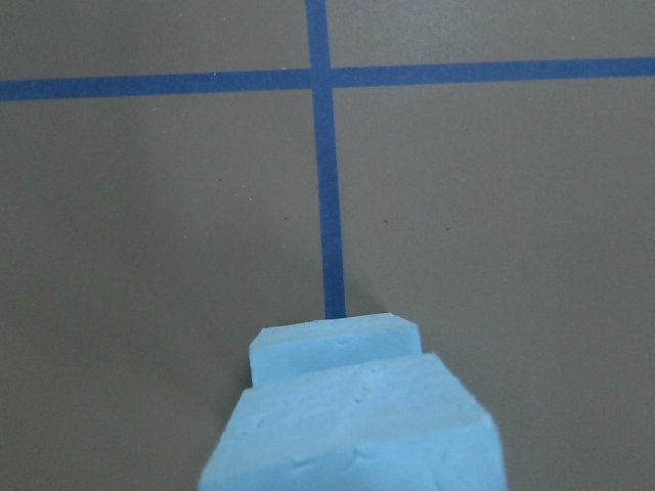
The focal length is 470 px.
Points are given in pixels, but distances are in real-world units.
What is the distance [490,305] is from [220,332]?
13.0 centimetres

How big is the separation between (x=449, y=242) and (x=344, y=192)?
0.186 feet

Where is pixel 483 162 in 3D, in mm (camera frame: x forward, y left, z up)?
(234, -77, 42)

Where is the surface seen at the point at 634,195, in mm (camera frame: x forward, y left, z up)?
(237, -153, 26)

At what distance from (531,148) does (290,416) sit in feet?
0.600

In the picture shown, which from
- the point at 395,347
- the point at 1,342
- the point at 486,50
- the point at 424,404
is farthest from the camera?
the point at 486,50

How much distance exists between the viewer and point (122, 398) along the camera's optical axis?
218 millimetres

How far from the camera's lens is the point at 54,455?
8.46 inches

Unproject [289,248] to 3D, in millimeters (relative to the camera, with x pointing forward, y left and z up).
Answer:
(226, 18, 0)

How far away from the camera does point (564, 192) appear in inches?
9.26

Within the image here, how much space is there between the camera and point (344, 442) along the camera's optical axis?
0.105 meters

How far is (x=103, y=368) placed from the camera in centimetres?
21.8

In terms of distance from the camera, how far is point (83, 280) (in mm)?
220

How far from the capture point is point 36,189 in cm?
22.0

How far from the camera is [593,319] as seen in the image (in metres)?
0.233

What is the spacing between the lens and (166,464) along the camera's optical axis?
0.713 ft

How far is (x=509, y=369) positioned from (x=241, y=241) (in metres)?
0.143

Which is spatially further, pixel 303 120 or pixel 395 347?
pixel 303 120

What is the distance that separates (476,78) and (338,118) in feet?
0.236

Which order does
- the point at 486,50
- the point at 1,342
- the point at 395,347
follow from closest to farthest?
the point at 395,347 < the point at 1,342 < the point at 486,50

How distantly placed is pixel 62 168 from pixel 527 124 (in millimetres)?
225

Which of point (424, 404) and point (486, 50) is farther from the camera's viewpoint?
point (486, 50)

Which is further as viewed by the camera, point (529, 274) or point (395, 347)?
point (529, 274)
